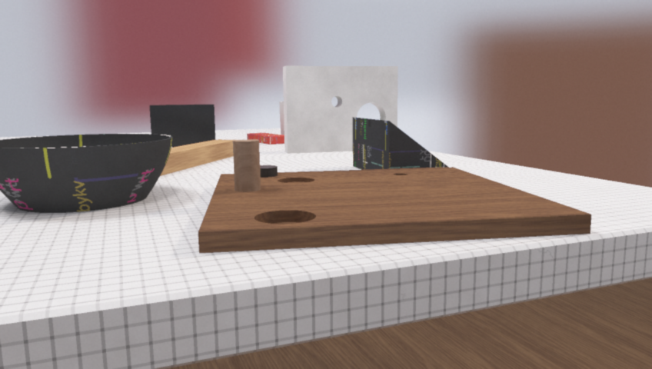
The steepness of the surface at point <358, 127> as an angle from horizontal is 90°.
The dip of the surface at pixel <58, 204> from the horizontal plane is 56°.
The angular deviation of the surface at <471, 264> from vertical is 0°.
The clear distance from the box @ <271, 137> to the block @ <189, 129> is 72 mm.
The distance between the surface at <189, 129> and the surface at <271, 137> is 126 mm.
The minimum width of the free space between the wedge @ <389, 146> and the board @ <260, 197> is 5 mm.
